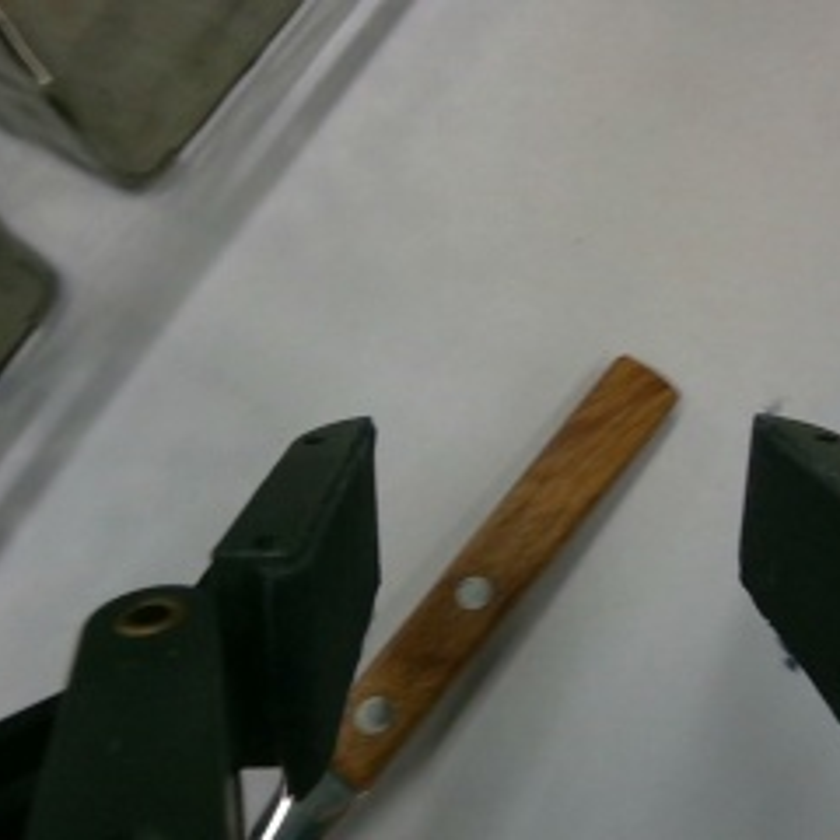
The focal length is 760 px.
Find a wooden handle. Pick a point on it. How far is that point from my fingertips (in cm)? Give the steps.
Where the fingertips would meet: pixel (564, 470), depth ~ 11.4 cm
Wooden handle: pixel (617, 418), depth ~ 15.7 cm
Ahead = object depth - fingertip depth = 15.7 - 11.4 = 4.3 cm
Right of the fingertips ~ 1.5 cm
Down from the fingertips ~ -0.8 cm
Total distance = sqrt(ahead**2 + right**2 + down**2) = sqrt(4.3**2 + 1.5**2 + (-0.8)**2) = 4.6 cm
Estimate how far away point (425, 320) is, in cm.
17.4
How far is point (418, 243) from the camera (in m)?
0.181
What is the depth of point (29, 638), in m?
0.152
